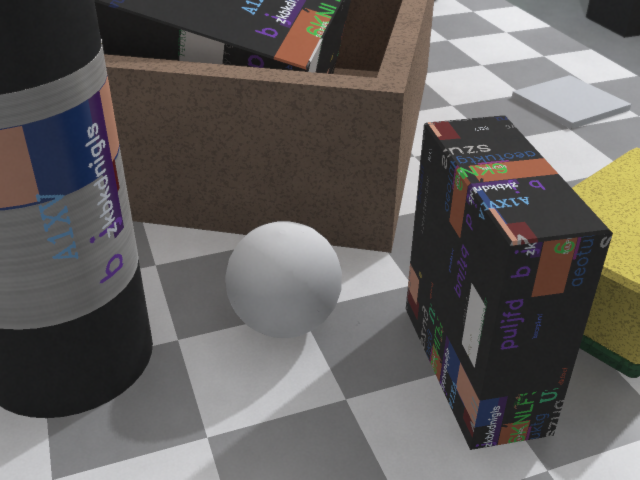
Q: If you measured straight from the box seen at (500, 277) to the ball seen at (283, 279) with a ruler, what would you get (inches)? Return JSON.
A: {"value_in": 3.2}
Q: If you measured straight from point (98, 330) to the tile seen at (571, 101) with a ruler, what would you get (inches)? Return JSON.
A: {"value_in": 12.6}
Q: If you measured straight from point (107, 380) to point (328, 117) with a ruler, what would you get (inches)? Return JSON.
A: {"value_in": 5.0}
